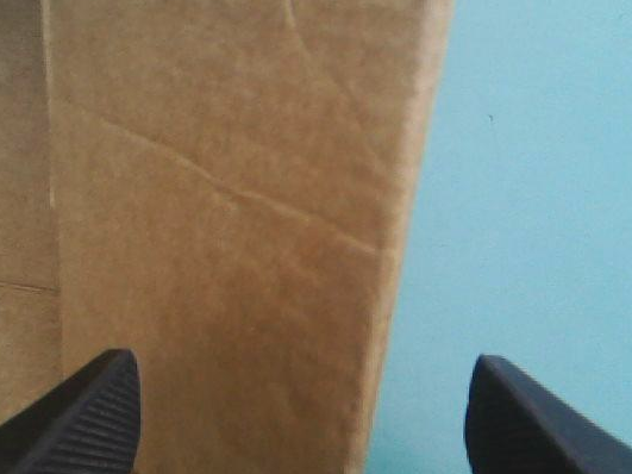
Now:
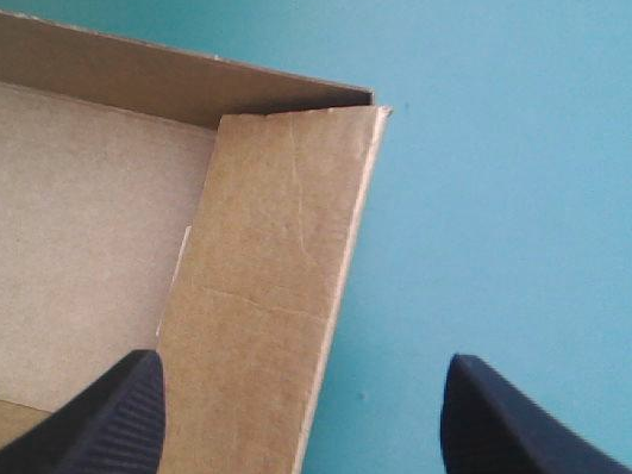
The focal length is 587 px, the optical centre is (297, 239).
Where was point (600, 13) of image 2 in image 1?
out of view
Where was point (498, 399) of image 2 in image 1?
on the gripper
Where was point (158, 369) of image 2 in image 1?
on the gripper
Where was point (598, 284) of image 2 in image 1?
out of view
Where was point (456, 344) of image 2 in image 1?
hidden
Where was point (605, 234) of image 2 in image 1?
out of view
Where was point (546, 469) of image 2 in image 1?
on the gripper
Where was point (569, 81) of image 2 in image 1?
out of view
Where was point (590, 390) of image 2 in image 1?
out of view
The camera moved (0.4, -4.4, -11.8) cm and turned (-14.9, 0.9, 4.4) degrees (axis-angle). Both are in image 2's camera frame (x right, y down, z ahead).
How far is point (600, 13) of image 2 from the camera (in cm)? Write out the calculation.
In image 1: out of view, so can't triangulate
Depth by eye ≈ 34.9 cm
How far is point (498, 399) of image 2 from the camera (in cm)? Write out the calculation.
In image 1: it moves with the camera, so can't triangulate
Depth by eye ≈ 9.8 cm
